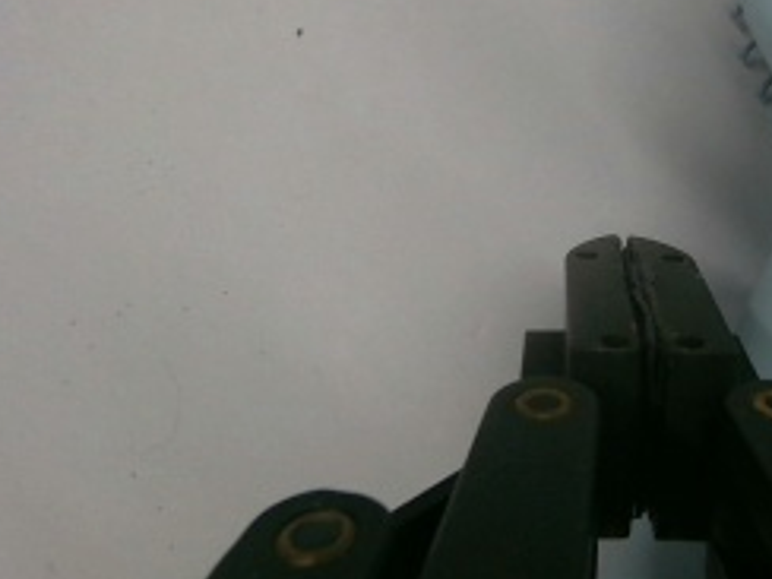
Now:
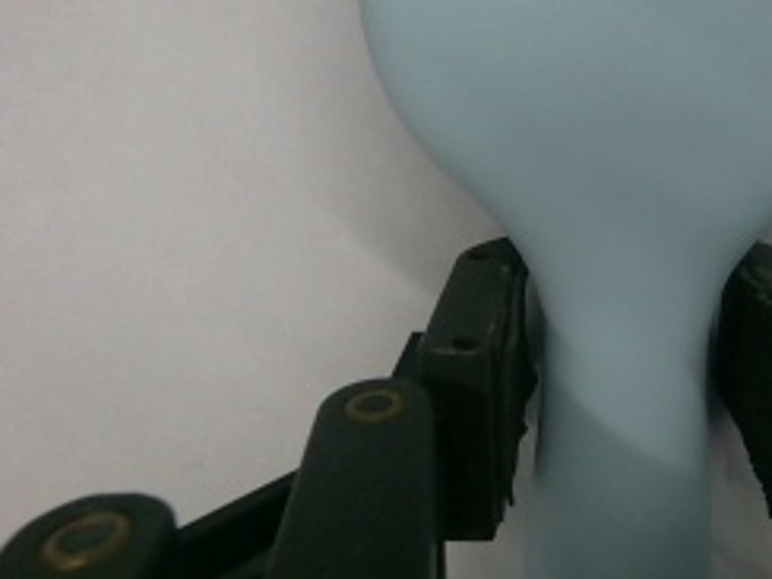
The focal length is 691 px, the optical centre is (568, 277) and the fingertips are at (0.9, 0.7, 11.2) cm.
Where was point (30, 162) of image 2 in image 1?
[357, 55]
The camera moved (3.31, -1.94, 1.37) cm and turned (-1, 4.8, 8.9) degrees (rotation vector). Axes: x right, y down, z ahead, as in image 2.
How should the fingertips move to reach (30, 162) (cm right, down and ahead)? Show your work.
Match in image 1: (357, 55)
Lens distortion: small
Corrected for the turn = (357, 55) rotated by (1, -4.8, -8.9) degrees = (256, 76)
Parallax in x = 256 − 30 = 226 px
Pixels from centre = 256 − 568 = -312 px
Depth = (focal length × move right − pixels from centre × move ahead) / parallax = (691 × 3.31 − (-312) × 1.37) / 226 = (2287.21 − (-427.44)) / 226 = 2714.65 / 226 = 12.0 cm
Right of the camera ≈ -9.5 cm
Down from the camera ≈ -2.0 cm
From the fingertips = (right, down, depth) − fingertips = (-9.5, -2.0, 12.0) − (0.9, 0.7, 11.2) = (-10.4, -2.7, 0.8) cm
Is that point where the fingertips would close? no
